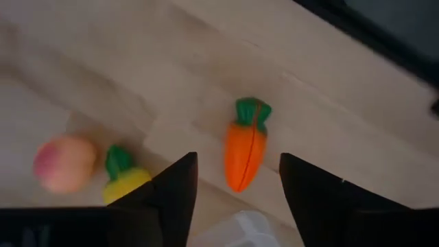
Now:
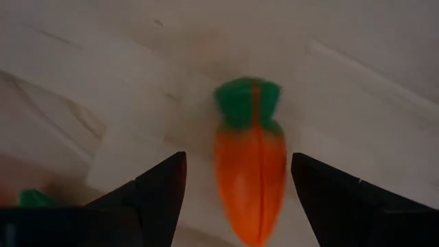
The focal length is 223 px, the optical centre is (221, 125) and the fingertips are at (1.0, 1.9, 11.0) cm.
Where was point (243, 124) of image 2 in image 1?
[246, 124]
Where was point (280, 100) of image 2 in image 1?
[270, 115]
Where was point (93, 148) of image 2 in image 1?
[149, 125]
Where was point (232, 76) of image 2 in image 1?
[238, 92]
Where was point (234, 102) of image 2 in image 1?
[244, 111]
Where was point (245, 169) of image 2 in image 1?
[242, 150]
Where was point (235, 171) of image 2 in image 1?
[236, 150]
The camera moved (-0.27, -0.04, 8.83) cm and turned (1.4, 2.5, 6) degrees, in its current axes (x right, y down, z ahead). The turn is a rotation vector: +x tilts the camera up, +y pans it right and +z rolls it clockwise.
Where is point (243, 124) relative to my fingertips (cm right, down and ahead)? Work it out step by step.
Same point in image 1: (246, 124)
Lens distortion: small
Corrected for the turn = (246, 124) rotated by (-1.4, -2.5, -6) degrees = (236, 127)
Shift in x = 236 − 243 = -7 px, too small to triangulate
Depth by eye ≈ 11.2 cm
Right of the camera = (x − centre x) × depth ÷ focal length = (243 − 221) × 11.2 ÷ 223 = 1.1 cm
Down from the camera = (y − centre y) × depth ÷ focal length = (124 − 125) × 11.2 ÷ 223 = -0.1 cm
From the fingertips = (right, down, depth) − fingertips = (1.1, -0.1, 11.2) − (1.0, 1.9, 11.0) = (0.1, -2.0, 0.2) cm
Between the fingers? maybe
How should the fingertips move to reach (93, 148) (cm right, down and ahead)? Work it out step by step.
Same point in image 1: (149, 125)
Lens distortion: small
Corrected for the turn = (149, 125) rotated by (-1.4, -2.5, -6) degrees = (139, 139)
Shift in x = 139 − 93 = 46 px
Pixels from centre = 139 − 221 = -82 px
Depth = (focal length × move right − pixels from centre × move ahead) ÷ shift = (223 × (-0.27) − (-82) × 8.83) ÷ 46 = (-60.21 − (-724.06)) ÷ 46 = 663.85 ÷ 46 = 14.4 cm
Right of the camera = (x − centre x) × depth ÷ focal length = (93 − 221) × 14.4 ÷ 223 = -8.3 cm
Down from the camera = (y − centre y) × depth ÷ focal length = (148 − 125) × 14.4 ÷ 223 = 1.5 cm
From the fingertips = (right, down, depth) − fingertips = (-8.3, 1.5, 14.4) − (1.0, 1.9, 11.0) = (-9.3, -0.4, 3.4) cm
Between the fingers? no
